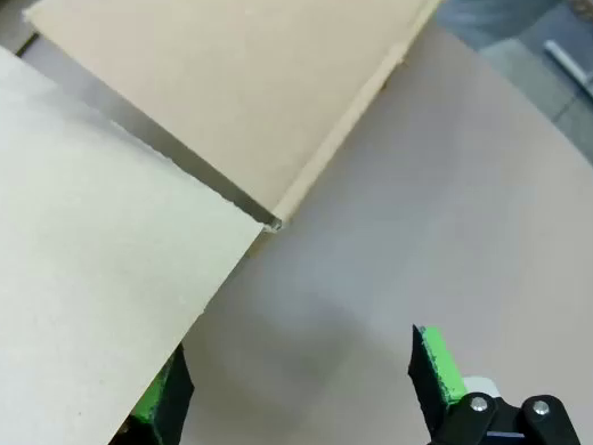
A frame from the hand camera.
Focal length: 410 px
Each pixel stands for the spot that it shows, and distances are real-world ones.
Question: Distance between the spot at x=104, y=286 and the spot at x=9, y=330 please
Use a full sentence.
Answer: The actual distance between the spot at x=104, y=286 and the spot at x=9, y=330 is close to 1.3 inches.

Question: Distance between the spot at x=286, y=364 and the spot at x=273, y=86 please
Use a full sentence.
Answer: The actual distance between the spot at x=286, y=364 and the spot at x=273, y=86 is close to 6.5 inches.

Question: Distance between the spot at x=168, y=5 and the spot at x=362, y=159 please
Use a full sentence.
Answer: The actual distance between the spot at x=168, y=5 and the spot at x=362, y=159 is close to 6.5 inches.

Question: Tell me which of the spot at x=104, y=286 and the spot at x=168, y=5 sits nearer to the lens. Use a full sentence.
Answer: Checking the spot at x=104, y=286 against the spot at x=168, y=5, the one with less depth is the spot at x=104, y=286.

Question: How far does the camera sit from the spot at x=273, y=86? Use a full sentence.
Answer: The spot at x=273, y=86 lies at roughly 5.6 inches from the camera.

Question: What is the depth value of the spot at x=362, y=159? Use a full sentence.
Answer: The spot at x=362, y=159 has a depth from the camera of 10.5 inches.

